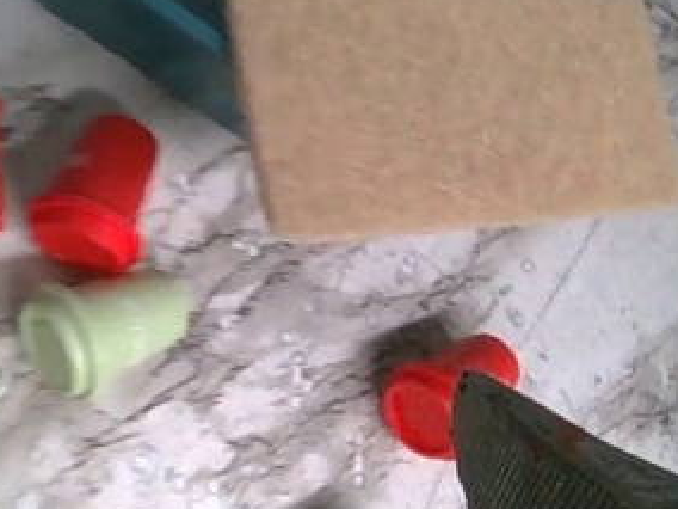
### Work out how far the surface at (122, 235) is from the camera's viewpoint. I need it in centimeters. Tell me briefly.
The surface at (122, 235) appears at a camera distance of 26.6 centimeters.

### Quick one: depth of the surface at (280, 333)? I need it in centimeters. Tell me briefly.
The depth of the surface at (280, 333) is 32.1 centimeters.

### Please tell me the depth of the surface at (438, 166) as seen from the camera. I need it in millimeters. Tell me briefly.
The estimated depth of the surface at (438, 166) from the camera is 268 millimeters.

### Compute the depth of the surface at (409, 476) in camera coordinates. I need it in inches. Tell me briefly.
From the lens, the surface at (409, 476) is about 13.3 inches away.

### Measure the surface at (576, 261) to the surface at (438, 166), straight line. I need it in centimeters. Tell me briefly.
Taking depth into account, the surface at (576, 261) and the surface at (438, 166) are 14.4 centimeters apart.

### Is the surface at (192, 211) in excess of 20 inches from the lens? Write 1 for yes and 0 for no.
0

